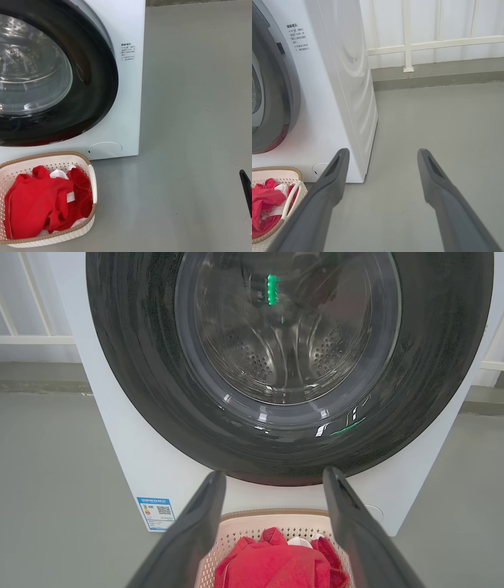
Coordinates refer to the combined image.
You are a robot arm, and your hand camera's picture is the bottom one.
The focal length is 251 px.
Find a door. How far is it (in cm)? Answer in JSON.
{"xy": [442, 355], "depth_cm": 30.3}
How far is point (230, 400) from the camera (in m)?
0.386
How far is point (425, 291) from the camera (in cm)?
27.3
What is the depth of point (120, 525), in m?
0.563
